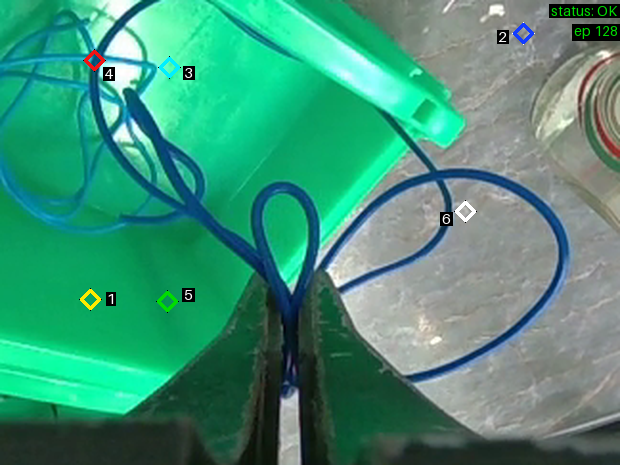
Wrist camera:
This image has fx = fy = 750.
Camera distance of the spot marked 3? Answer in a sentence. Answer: Looking through the camera, the spot marked 3 is about 25.0 cm away.
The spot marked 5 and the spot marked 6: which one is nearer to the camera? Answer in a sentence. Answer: The nearer to the camera, of the spot marked 5 and the spot marked 6, is the spot marked 5.
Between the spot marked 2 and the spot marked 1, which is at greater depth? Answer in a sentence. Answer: Depth comparison of the spot marked 2 and the spot marked 1: the farther is the spot marked 2.
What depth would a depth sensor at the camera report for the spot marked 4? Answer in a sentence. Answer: The depth of the spot marked 4 is 22.9 cm.
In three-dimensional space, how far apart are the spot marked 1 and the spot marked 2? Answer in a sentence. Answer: distance from the spot marked 1 to the spot marked 2 is roughly 20.2 cm
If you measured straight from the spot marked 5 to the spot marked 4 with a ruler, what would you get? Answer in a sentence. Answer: The Euclidean distance from the spot marked 5 to the spot marked 4 measures 8.2 cm.
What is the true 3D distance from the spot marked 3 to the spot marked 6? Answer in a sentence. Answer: The distance of the spot marked 3 from the spot marked 6 is about 17.6 cm.
